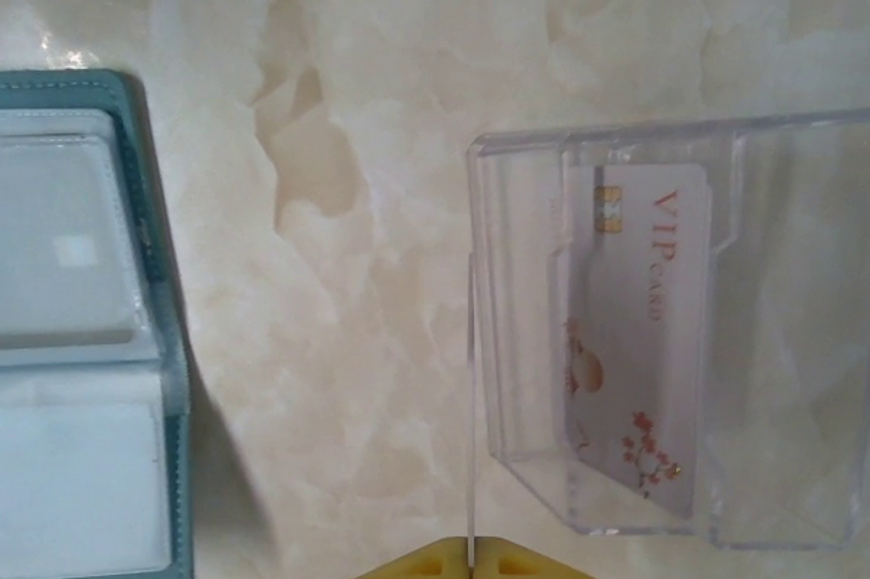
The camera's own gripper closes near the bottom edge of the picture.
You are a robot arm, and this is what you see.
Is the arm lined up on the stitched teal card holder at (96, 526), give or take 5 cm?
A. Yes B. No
B
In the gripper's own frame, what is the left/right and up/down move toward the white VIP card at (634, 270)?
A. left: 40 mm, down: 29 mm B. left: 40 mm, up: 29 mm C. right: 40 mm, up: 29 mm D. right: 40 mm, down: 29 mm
C
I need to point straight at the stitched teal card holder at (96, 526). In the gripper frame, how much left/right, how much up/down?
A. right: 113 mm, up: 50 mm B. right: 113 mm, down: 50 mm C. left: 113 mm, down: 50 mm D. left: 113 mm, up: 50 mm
C
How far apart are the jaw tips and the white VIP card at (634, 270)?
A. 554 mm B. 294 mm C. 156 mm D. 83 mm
D
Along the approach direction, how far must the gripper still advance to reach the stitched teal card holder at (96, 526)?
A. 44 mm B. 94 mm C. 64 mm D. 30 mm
C
